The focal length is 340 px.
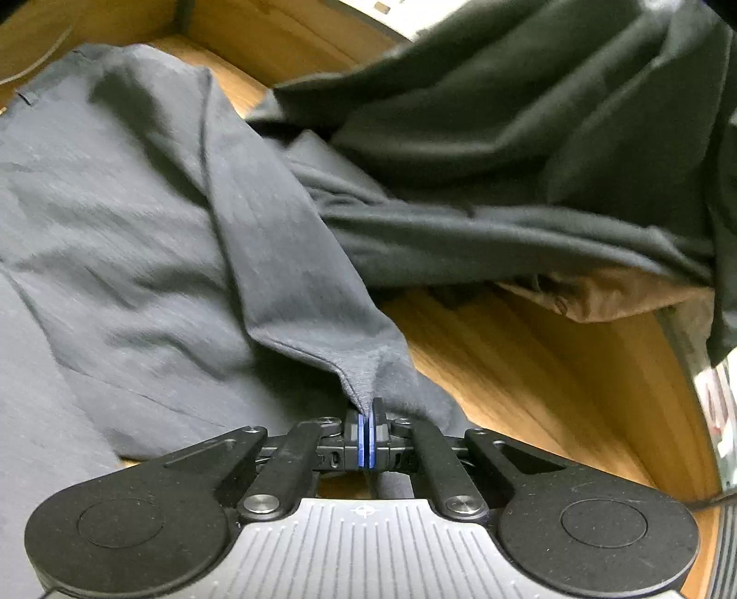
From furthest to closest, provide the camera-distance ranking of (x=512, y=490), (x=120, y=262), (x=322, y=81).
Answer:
(x=322, y=81), (x=120, y=262), (x=512, y=490)

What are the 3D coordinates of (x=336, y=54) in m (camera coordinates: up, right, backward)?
(0.258, -0.028, -0.268)

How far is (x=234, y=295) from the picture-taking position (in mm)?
185

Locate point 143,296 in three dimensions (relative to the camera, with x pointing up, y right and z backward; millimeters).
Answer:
(11, -124, -165)

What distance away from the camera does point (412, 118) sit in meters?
0.200

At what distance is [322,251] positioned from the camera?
0.184 metres

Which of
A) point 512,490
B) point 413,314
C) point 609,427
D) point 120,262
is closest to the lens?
point 512,490

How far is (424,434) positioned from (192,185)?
0.186 m

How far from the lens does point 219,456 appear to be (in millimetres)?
77

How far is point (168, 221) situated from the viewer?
171mm

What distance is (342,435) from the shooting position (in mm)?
106

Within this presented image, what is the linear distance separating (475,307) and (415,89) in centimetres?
20.5

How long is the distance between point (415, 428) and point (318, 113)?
9.71 inches

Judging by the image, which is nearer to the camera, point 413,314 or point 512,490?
point 512,490

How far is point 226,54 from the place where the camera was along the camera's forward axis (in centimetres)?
30.4

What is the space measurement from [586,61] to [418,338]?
234 mm

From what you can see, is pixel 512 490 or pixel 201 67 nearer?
pixel 512 490

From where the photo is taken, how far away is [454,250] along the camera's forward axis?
0.191m

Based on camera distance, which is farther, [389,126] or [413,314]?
[413,314]

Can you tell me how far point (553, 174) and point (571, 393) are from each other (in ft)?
0.887

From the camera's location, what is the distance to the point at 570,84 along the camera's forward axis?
0.443ft

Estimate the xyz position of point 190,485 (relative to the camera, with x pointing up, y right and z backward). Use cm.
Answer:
(-3.6, -3.7, -6.0)

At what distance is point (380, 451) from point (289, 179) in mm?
157
